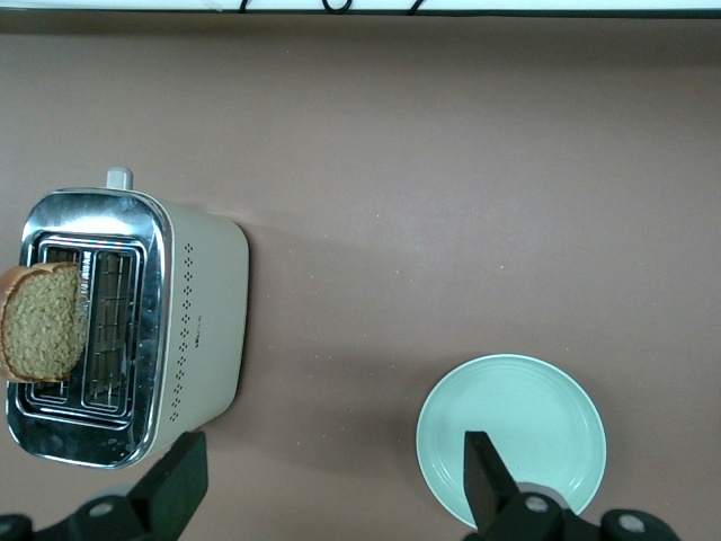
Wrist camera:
<question>Compute the norm of the vector from pixel (96, 449) to pixel (531, 505).
1) 40.2 centimetres 2) 79.6 centimetres</question>
<answer>1</answer>
<question>Determine whether pixel (531, 505) is positioned at a distance of less than 20 centimetres from the camera.
1) No 2) Yes</question>
<answer>2</answer>
<question>Is pixel (531, 352) at a shallower depth than the toaster at (192, 328)?
1) No 2) Yes</question>
<answer>1</answer>
<question>How far apart, point to point, are pixel (330, 445) and the toaster at (192, 328)?
1) 22.9 centimetres 2) 49.4 centimetres 3) 106.7 centimetres 4) 230.5 centimetres</question>
<answer>1</answer>
<question>Relative to the camera, is pixel (330, 445) nearer than pixel (96, 449)?
1) Yes 2) No</question>
<answer>2</answer>
<question>Which of pixel (96, 444) and pixel (210, 238) is at the greater distance from the camera?
1) pixel (96, 444) 2) pixel (210, 238)</question>
<answer>2</answer>
